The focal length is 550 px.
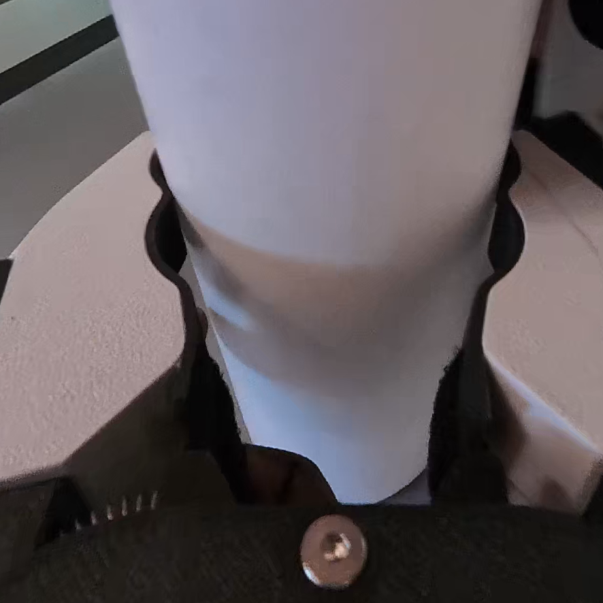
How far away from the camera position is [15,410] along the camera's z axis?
0.239ft

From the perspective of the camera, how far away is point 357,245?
0.09 metres

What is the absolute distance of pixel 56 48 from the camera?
1.502ft

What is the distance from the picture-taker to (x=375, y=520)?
58 millimetres

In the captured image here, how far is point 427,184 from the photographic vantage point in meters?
0.08

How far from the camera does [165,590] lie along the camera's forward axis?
55 mm

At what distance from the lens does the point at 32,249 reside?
9.3cm

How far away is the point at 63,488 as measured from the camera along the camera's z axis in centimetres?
6.7
